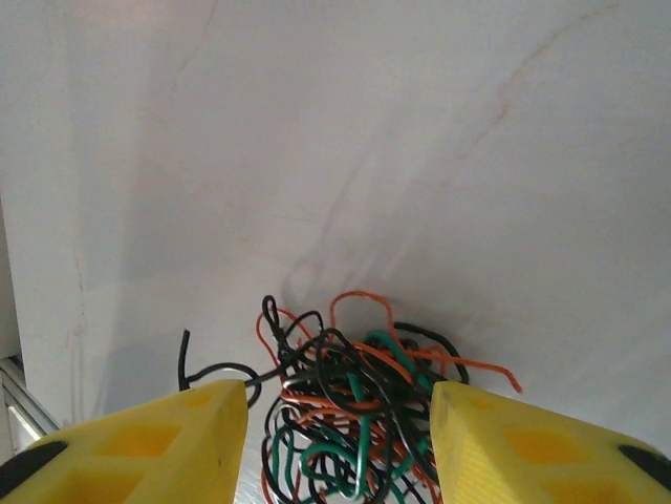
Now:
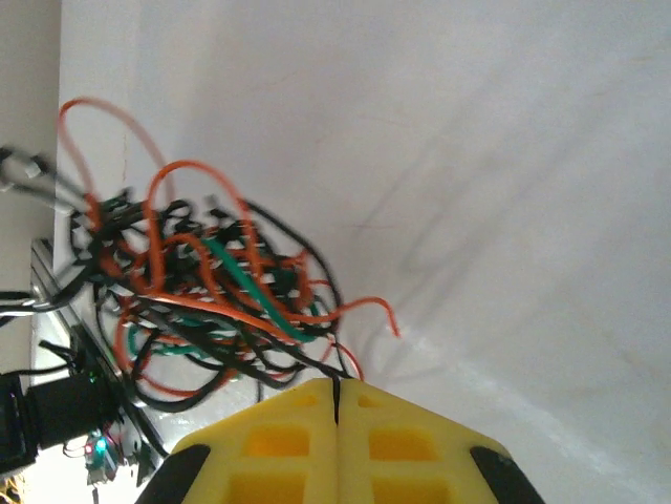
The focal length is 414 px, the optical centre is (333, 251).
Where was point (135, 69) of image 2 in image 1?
[73, 190]
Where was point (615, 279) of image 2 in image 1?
[492, 327]
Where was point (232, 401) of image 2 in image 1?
hidden
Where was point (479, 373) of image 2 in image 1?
hidden
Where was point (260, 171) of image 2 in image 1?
[203, 272]
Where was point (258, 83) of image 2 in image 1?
[185, 196]
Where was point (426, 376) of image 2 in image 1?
hidden
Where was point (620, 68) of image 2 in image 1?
[452, 166]
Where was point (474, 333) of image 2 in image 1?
hidden
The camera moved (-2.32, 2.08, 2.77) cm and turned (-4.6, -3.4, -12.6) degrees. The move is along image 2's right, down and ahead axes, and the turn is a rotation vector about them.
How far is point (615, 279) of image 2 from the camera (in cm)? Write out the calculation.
In image 1: (492, 327)
Lens distortion: small
Without the rotation = (492, 327) rotated by (4.6, 3.4, 12.6) degrees = (501, 330)
Shift in x = 501 − 615 = -114 px
Pixels from centre = 501 − 333 = 168 px
Depth = (focal length × move right − pixels from centre × move ahead) ÷ shift = (414 × (-2.32) − 168 × 2.77) ÷ (-114) = (-960.48 − 465.36) ÷ (-114) = -1425.84 ÷ (-114) = 12.5 cm
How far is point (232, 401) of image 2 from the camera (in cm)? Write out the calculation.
In image 1: hidden, so can't triangulate
Estimated depth ≈ 27.0 cm
